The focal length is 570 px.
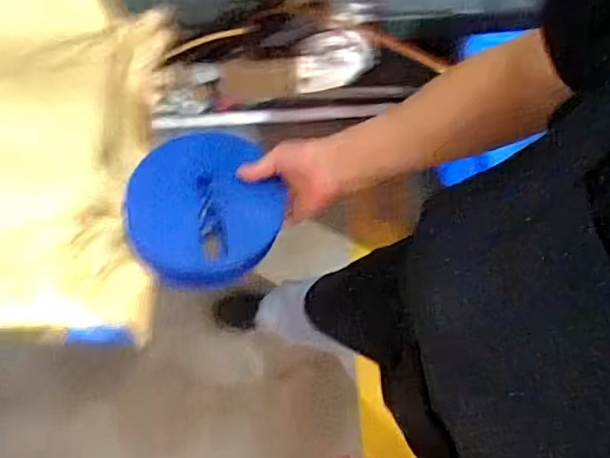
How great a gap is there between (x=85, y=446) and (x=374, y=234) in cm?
87.5

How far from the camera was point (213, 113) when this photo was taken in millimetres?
1441

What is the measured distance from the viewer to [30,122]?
2.932 ft

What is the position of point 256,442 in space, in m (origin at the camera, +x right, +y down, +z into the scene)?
(-0.113, 0.501, 1.342)

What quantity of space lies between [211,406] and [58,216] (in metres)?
0.625

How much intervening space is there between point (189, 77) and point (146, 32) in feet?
0.371

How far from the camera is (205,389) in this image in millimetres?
1325

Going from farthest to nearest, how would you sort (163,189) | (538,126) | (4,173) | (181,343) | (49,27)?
1. (181,343)
2. (49,27)
3. (4,173)
4. (163,189)
5. (538,126)

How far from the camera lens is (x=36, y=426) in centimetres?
139.1

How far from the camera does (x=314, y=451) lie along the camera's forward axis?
4.442ft

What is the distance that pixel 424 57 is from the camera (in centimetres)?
110.6

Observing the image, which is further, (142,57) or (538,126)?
(142,57)

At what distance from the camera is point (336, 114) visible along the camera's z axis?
147.8 centimetres

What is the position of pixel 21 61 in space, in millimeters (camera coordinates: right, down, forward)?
(-448, -265, 903)

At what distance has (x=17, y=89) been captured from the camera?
892 mm

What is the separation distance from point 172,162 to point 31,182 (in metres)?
0.382

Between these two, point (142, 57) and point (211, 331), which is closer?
point (142, 57)

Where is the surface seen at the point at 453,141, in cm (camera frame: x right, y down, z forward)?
(13.3, -7.9, 51.3)

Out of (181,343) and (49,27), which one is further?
(181,343)

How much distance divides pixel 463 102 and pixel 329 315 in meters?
0.509

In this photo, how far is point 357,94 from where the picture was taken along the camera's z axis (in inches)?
57.79

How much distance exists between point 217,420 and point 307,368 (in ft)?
0.789

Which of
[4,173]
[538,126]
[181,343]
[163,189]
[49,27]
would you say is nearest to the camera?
[538,126]
